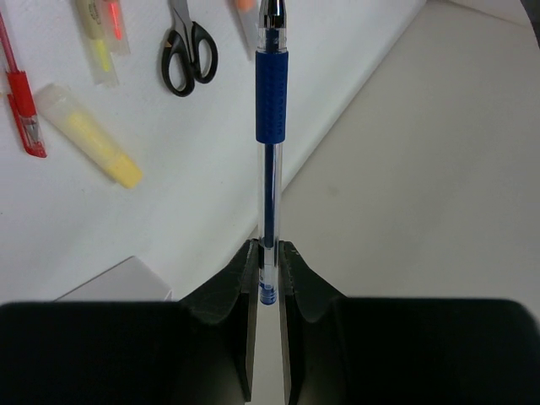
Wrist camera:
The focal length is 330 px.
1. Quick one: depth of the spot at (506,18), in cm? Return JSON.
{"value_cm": 68.2}
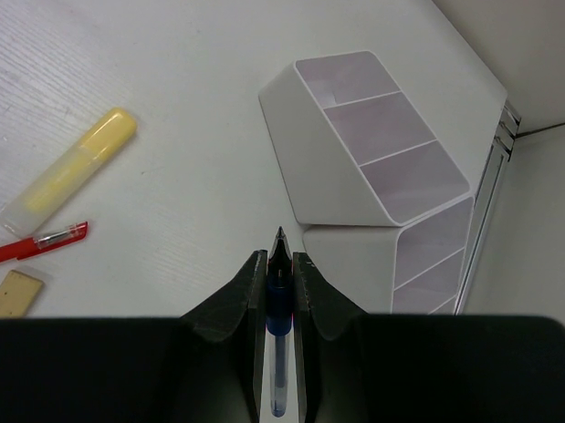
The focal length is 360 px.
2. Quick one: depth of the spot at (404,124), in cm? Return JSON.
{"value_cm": 32.2}
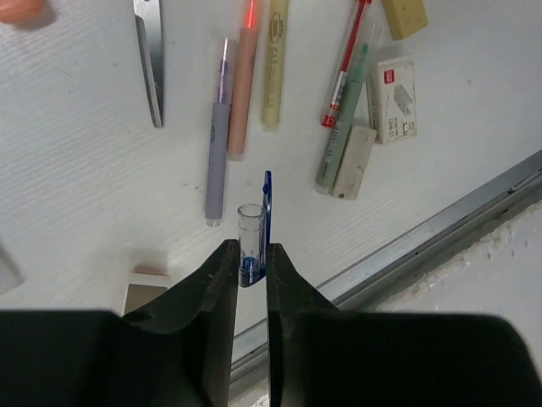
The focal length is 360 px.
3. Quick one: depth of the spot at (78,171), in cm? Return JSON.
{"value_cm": 21.5}
